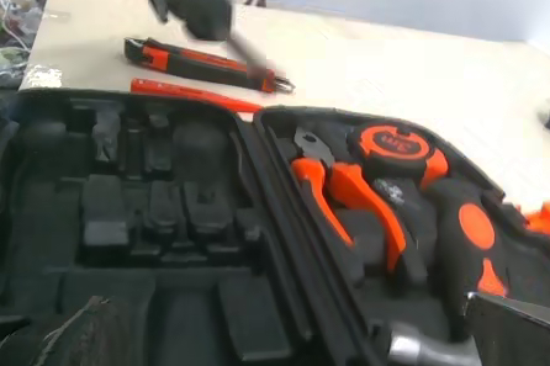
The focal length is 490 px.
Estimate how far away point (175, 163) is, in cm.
28.8
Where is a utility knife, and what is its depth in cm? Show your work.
Position in the image: (194, 61)
Edge pixels: (125, 48), (292, 89)
Size in pixels = √((292 − 125)² + (89 − 48)²) = 172 px
Real size ≈ 15.6 cm
Depth = focal length × real size / size in pixels = 490 × 15.6 / 172 = 44.4 cm
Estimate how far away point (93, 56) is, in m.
0.44
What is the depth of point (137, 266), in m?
0.22
